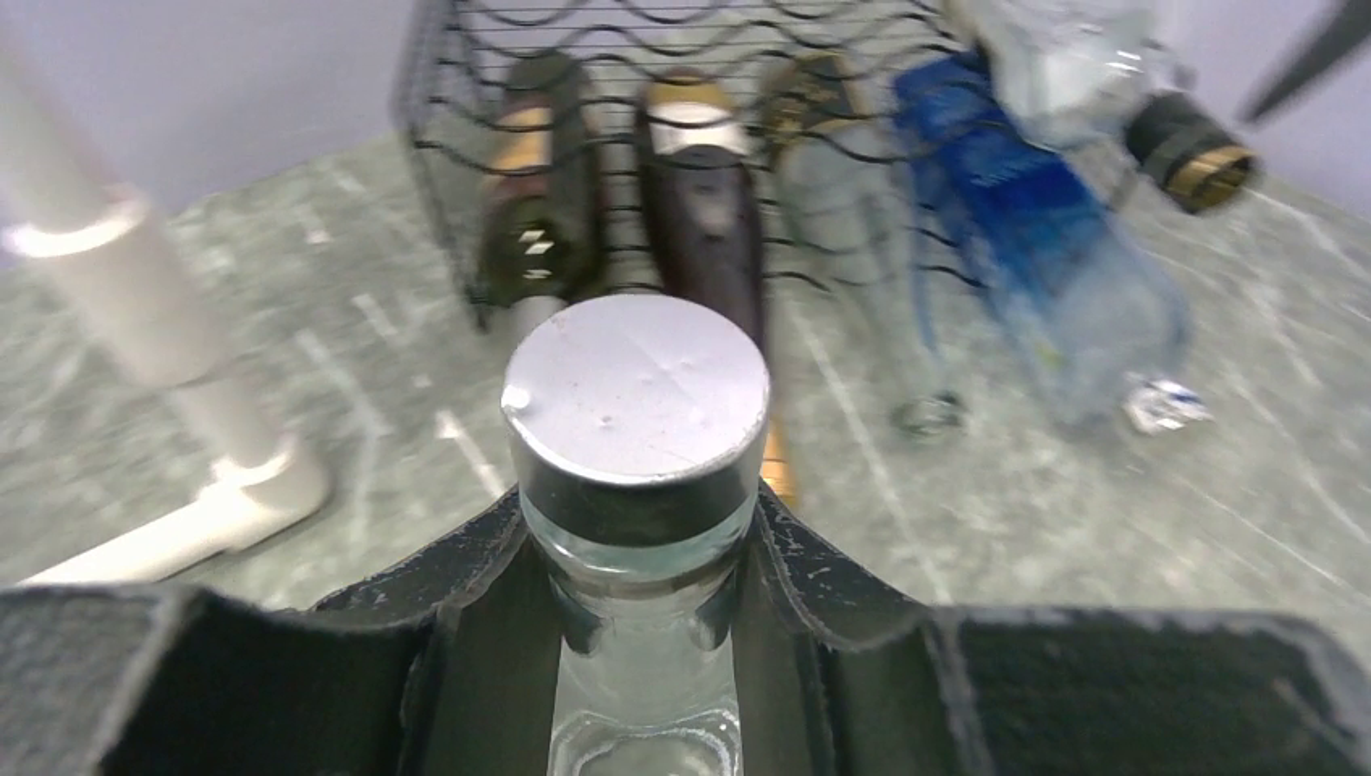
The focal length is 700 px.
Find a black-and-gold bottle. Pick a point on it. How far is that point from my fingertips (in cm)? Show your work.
Where the fingertips would meet: pixel (655, 474), depth ≈ 14.9 cm
Black-and-gold bottle: pixel (545, 186), depth ≈ 37.9 cm
Forward = object depth − fingertip depth = 37.9 − 14.9 = 23.0 cm
Right of the fingertips ≈ -6.9 cm
Down from the fingertips ≈ -12.9 cm
Distance = √(forward² + right² + down²) = √(23.0² + (-6.9)² + (-12.9)²) = 27.3 cm
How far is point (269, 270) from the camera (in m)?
0.45
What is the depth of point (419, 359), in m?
0.41
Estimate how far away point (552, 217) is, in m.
0.38
